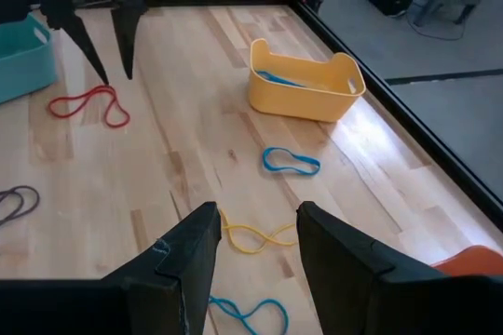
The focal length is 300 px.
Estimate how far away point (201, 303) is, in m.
0.08
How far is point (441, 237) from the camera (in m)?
0.34
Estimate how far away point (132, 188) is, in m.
0.32
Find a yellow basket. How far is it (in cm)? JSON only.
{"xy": [319, 101], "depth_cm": 39.0}
